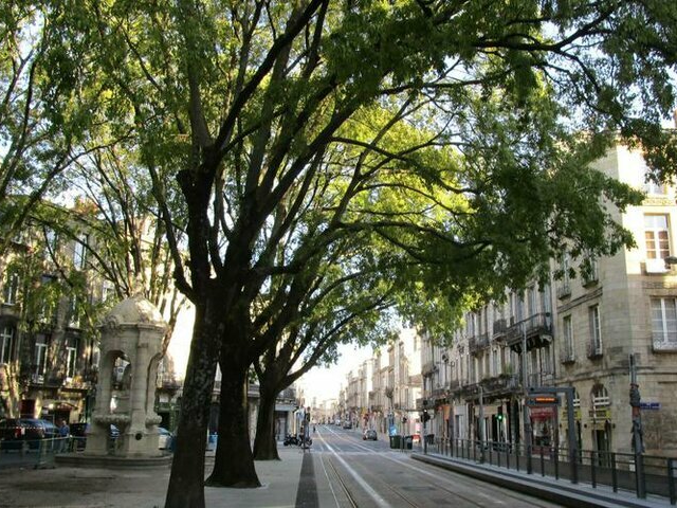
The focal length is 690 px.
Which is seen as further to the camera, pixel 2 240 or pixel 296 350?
pixel 296 350

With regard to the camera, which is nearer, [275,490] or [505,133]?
[505,133]

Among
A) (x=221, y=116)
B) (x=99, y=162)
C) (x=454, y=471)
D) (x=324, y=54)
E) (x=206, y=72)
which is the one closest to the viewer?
(x=324, y=54)

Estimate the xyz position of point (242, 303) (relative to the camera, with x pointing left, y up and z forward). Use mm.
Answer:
(2249, -1158, 16288)

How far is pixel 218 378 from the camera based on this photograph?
68923 mm

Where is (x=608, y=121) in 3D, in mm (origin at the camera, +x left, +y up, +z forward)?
(-4356, 2139, 10976)

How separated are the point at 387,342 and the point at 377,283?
1424 centimetres

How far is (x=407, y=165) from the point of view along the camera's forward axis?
15821 millimetres

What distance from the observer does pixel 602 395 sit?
29799 millimetres

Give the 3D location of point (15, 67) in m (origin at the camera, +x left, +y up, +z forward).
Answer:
(8.03, 4.64, 17.36)

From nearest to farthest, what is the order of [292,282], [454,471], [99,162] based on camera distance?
[292,282], [99,162], [454,471]

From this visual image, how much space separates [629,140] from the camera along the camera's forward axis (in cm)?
1077

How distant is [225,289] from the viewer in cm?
1068

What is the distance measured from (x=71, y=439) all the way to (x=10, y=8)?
19.7 metres

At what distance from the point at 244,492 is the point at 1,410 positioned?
2844 centimetres

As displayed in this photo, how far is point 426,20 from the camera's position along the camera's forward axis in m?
8.42

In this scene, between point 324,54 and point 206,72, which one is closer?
point 324,54

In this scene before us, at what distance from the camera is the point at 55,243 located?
27.0m

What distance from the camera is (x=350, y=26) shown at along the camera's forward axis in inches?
334

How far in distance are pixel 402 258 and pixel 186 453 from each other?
7.69 meters

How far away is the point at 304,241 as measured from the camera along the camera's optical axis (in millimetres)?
18392

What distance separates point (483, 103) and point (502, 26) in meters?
4.72

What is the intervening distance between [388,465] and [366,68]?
26410 millimetres
